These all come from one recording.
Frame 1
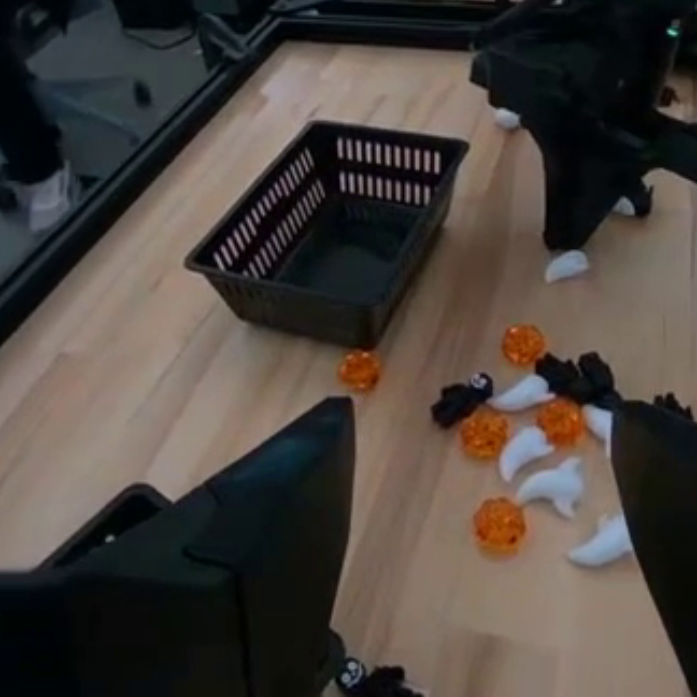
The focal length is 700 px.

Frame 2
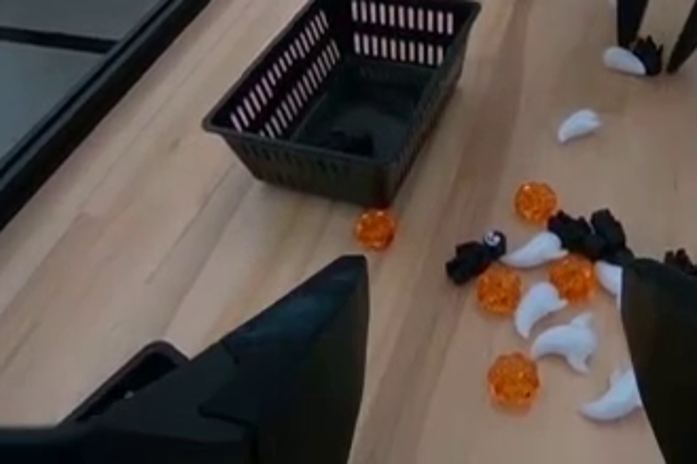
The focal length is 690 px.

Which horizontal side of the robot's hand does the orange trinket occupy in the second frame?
Right
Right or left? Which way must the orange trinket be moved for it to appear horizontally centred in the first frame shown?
Left
